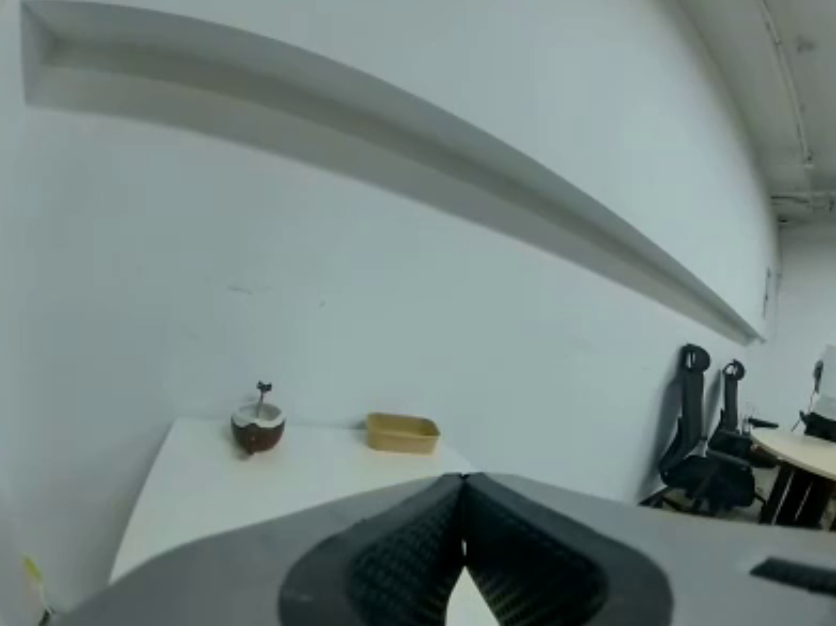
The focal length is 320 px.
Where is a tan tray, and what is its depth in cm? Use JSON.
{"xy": [390, 432], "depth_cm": 68.2}
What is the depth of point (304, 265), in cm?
64.2
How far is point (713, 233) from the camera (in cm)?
148.1
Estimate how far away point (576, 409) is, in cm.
120.1
